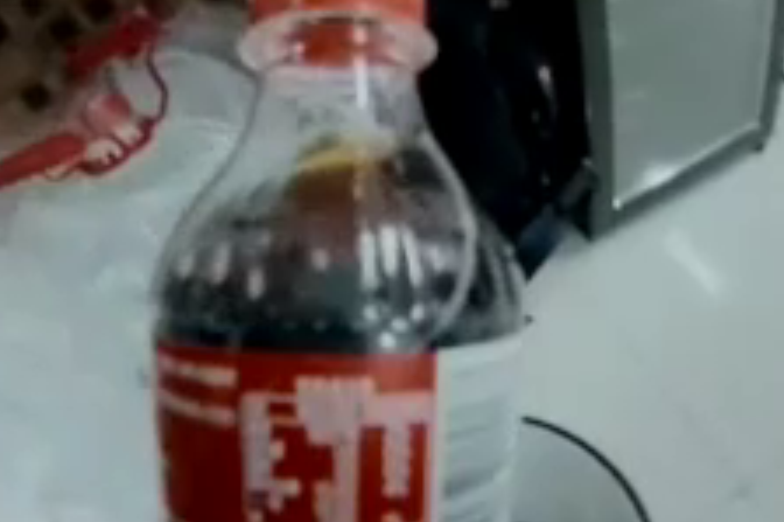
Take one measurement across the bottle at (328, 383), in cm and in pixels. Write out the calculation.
Physical size ≈ 6.1 cm
Edge pixels: (159, 383), (516, 383)
Size in pixels = 516 − 159 = 357 px
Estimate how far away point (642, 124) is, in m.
0.59
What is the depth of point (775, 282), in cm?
57.5
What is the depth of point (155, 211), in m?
0.37
